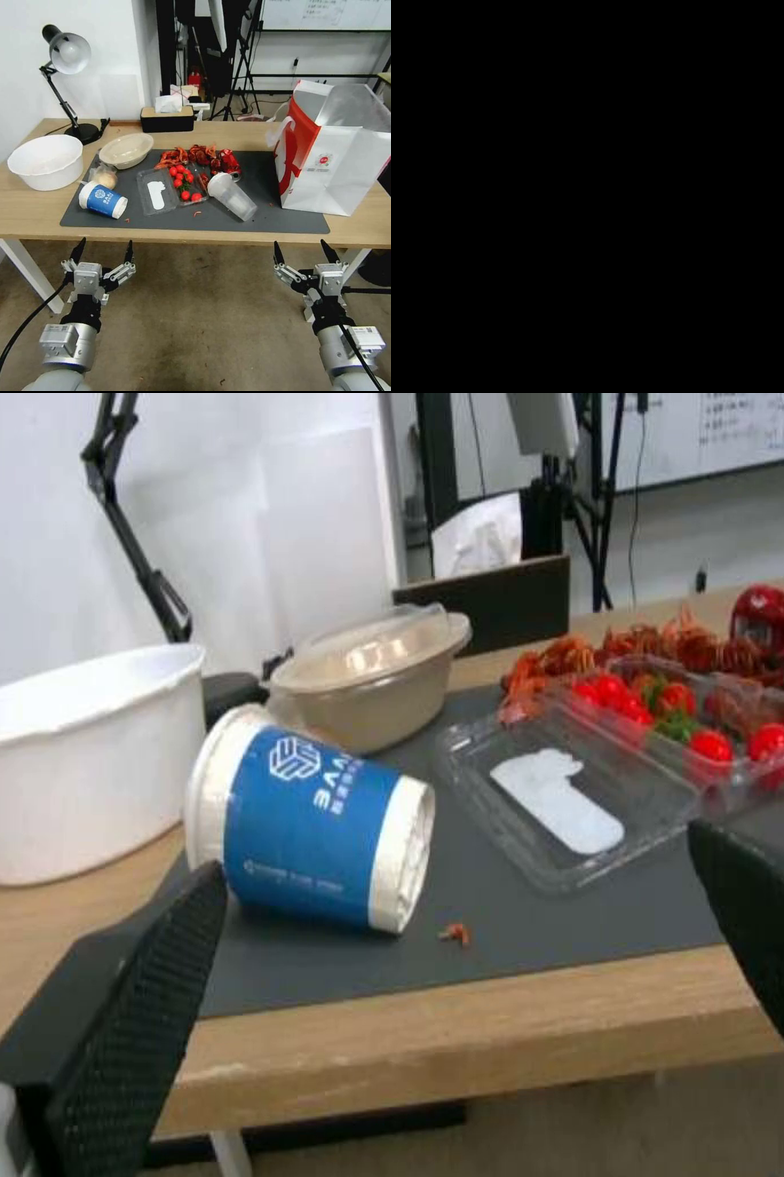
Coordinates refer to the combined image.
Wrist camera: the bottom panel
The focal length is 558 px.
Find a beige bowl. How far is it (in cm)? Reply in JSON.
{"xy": [373, 680], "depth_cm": 44.8}
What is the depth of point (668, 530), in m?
2.65
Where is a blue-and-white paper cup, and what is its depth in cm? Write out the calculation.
Location: (317, 827)
Endpoints: (190, 775), (422, 884)
Apparent size = sqrt((422 - 190)^2 + (884 - 775)^2) = 256 px
Actual size ≈ 13.0 cm
Depth = focal length * actual size / apparent size = 558 * 13.0 / 256 = 28.3 cm
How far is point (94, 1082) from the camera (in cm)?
7.3
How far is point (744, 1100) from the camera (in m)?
1.08
